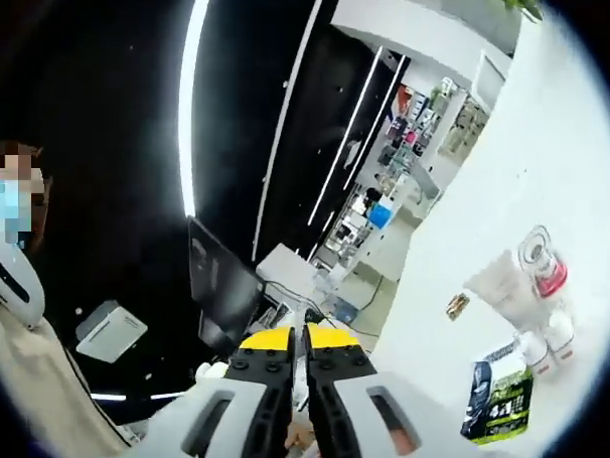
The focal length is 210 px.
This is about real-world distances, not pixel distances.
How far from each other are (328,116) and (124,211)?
139.53 inches

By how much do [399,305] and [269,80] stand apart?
8.222 ft

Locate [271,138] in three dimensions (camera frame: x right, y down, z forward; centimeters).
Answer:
(-45.4, -124.2, 269.6)

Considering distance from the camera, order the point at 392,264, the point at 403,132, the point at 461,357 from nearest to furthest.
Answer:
the point at 461,357 < the point at 392,264 < the point at 403,132

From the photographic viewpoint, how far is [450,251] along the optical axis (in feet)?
1.87

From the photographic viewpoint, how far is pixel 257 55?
1.64 m

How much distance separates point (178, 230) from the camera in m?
2.24

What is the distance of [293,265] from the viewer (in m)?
4.71

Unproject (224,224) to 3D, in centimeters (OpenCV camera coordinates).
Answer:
(-119.6, -6.3, 302.7)

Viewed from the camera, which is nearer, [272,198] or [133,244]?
[133,244]

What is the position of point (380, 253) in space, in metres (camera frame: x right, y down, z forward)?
(1.065, 0.335, 2.832)

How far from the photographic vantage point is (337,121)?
12.659ft

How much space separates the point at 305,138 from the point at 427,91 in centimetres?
354.7

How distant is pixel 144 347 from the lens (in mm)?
2511

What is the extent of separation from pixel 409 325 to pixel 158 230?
8.038 feet

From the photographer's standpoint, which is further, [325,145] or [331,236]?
[331,236]

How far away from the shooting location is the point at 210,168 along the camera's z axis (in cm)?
220.2

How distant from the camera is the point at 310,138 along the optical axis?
352.1 centimetres

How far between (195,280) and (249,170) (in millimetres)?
2209

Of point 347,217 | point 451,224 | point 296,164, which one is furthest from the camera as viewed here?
point 347,217

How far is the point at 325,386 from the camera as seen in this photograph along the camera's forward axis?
0.06 metres

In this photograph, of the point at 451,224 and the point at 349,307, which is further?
the point at 349,307

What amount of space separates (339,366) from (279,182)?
3698 mm
